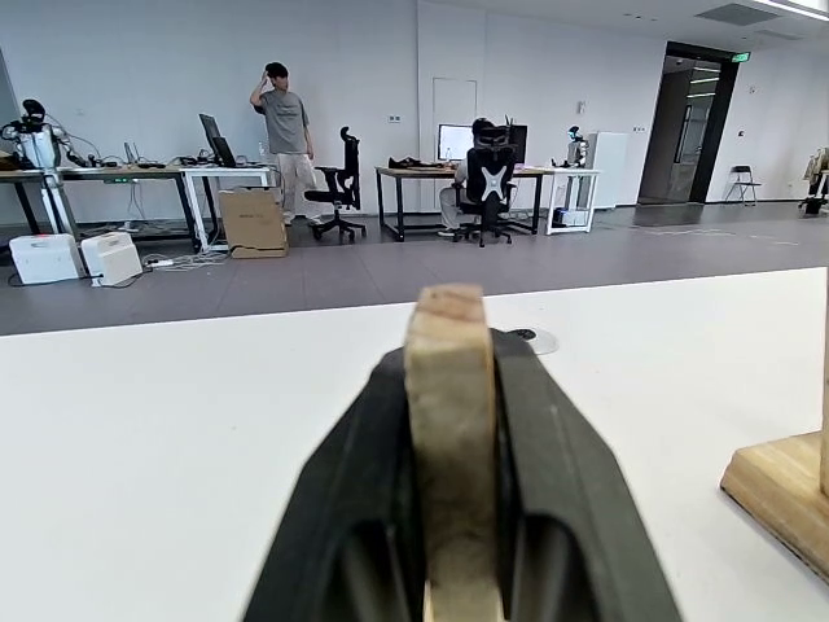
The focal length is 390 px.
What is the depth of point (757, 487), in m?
0.20
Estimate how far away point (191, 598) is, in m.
0.16
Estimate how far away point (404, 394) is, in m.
0.07
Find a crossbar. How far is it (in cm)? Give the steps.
Location: (448, 390)
Opposite edges: (417, 456), (494, 451)
Size in the image = √((494 − 417)² + (456 − 451)²) = 77 px
Physical size ≈ 1.2 cm
Depth = focal length × physical size / size in the image = 390 × 1.2 / 77 = 6.1 cm
